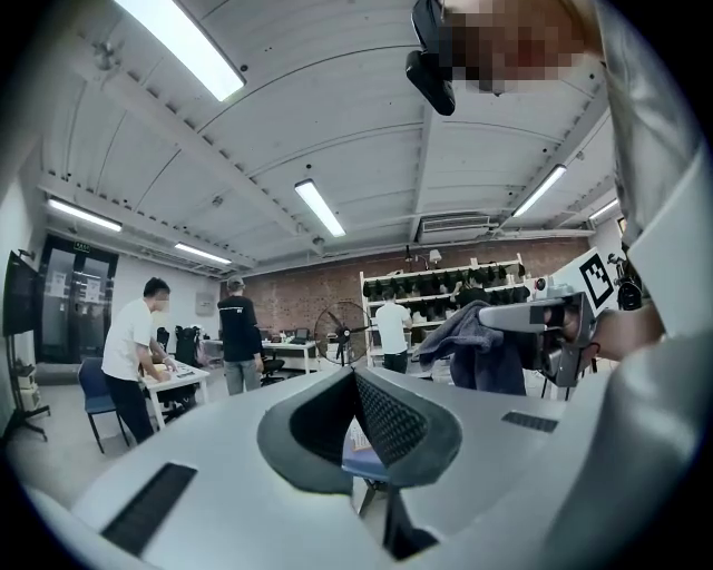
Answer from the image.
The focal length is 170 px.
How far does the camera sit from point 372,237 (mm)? Approximately 3566mm.
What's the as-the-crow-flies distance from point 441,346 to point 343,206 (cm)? 266.8cm
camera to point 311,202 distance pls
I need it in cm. The depth is 173.4cm.
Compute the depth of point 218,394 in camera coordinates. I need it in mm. Maybe 2059mm.
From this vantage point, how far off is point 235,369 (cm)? About 138.6cm from the camera.
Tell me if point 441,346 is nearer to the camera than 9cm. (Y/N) N
